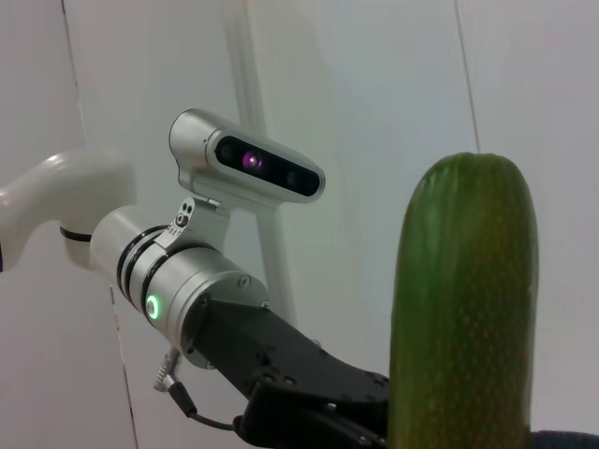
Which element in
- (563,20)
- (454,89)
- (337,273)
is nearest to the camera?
(563,20)

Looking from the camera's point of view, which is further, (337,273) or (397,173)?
(337,273)

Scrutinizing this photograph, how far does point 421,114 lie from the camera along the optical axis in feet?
2.088

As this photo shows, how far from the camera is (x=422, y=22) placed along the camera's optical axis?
605 mm

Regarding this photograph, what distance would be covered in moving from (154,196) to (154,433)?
45.4cm

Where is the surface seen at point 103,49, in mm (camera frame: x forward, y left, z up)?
(989, 350, 306)

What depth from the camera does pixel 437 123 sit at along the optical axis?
0.614m

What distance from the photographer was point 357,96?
29.47 inches

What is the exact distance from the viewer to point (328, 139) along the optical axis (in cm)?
84.7

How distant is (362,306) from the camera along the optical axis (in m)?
0.857

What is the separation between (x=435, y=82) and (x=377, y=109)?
119 millimetres

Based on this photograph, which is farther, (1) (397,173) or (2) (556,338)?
(1) (397,173)

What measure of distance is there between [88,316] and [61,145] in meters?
0.312

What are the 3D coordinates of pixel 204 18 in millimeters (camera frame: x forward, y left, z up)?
(1034, 184, 377)

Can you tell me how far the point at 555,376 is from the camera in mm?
531

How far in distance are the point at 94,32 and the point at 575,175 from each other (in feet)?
2.732

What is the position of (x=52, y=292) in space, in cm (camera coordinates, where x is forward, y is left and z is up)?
(101.6, 44.9, -11.8)

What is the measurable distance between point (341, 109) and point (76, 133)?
1.597 ft

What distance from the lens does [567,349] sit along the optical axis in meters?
0.511

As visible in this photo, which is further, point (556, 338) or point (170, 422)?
point (170, 422)

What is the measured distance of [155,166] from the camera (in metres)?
1.025

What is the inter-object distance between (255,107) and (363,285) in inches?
16.09

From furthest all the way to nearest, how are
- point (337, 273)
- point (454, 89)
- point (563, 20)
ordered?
1. point (337, 273)
2. point (454, 89)
3. point (563, 20)
